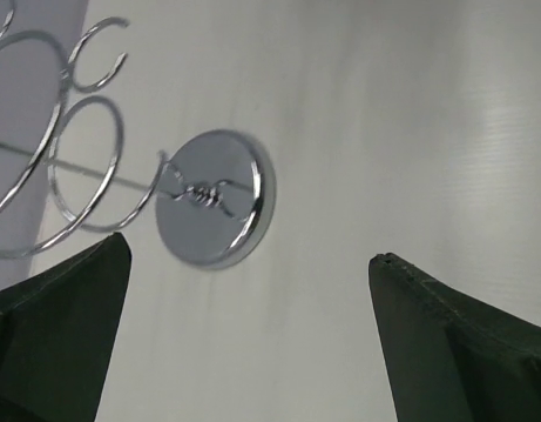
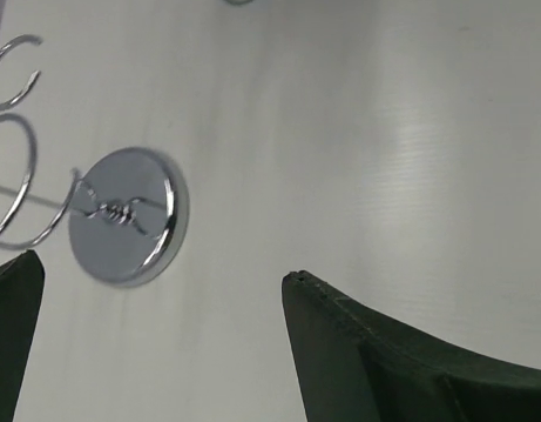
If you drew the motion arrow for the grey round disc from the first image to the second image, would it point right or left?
left
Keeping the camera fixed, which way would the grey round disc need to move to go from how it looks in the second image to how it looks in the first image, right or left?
right
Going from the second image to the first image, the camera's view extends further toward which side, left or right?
left
